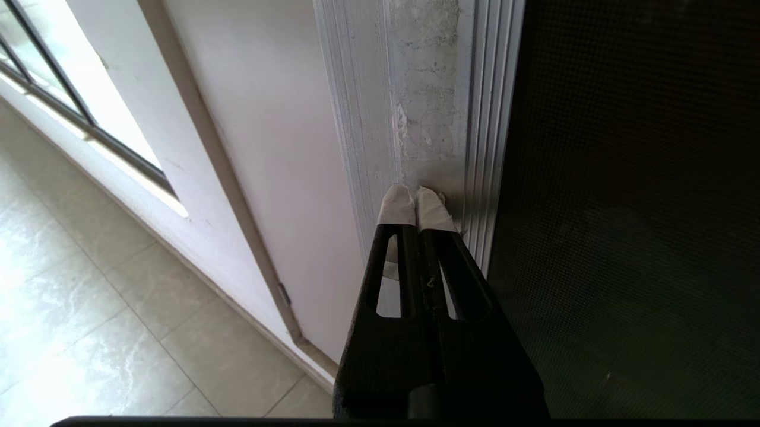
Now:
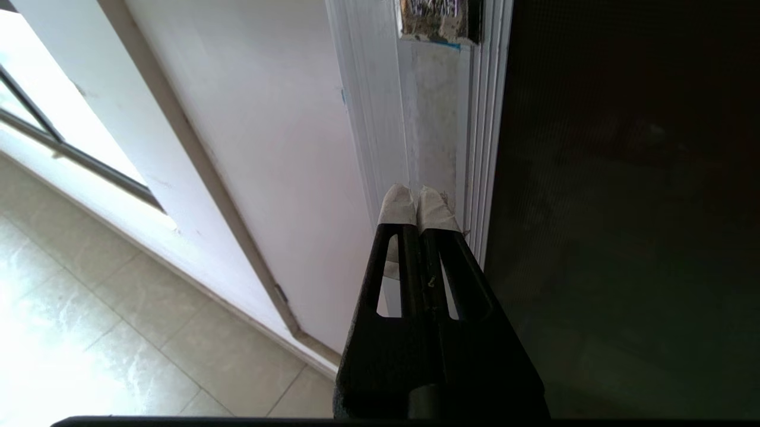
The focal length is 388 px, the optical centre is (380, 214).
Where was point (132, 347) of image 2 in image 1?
[133, 336]
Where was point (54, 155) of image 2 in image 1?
[86, 138]
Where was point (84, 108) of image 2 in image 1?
[114, 90]
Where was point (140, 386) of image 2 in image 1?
[134, 377]
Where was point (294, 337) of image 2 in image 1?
[295, 343]
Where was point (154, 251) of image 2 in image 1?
[169, 242]
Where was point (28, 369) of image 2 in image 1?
[31, 346]
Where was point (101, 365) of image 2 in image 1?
[100, 350]
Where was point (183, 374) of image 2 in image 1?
[179, 369]
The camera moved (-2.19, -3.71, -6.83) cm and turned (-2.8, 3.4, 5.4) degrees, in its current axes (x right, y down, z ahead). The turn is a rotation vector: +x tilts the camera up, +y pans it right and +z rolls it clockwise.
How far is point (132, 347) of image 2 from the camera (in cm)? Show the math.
Same point in image 1: (133, 336)
Lens distortion: small
Without the rotation = (133, 336) rotated by (2.8, -3.4, -5.4) degrees = (116, 344)
Shift in x = 116 - 132 = -16 px
Pixels from centre = 116 - 380 = -264 px
Depth = (focal length * move right - pixels from centre * move ahead) / shift = (388 * (-2.19) - (-264) * (-6.83)) / (-16) = (-849.72 - 1803.12) / (-16) = -2652.84 / (-16) = 165.8 cm
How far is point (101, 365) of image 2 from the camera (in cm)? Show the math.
Same point in image 1: (100, 350)
Lens distortion: small
Without the rotation = (100, 350) rotated by (2.8, -3.4, -5.4) degrees = (83, 362)
Shift in x = 83 - 101 = -18 px
Pixels from centre = 83 - 380 = -297 px
Depth = (focal length * move right - pixels from centre * move ahead) / shift = (388 * (-2.19) - (-297) * (-6.83)) / (-18) = (-849.72 - 2028.51) / (-18) = -2878.23 / (-18) = 159.9 cm
